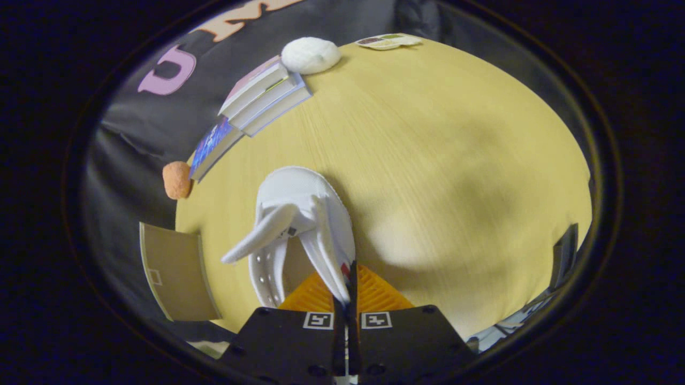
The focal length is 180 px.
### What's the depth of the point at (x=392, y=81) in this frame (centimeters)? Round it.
That's 22 cm.

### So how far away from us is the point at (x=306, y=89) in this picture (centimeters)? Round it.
Close to 27 cm.

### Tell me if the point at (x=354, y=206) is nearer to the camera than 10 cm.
No

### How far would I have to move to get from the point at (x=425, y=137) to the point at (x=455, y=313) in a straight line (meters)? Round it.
Roughly 0.23 m.

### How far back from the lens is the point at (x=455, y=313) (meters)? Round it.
About 0.11 m.

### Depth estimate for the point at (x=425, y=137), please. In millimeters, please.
I'd estimate 180 mm.

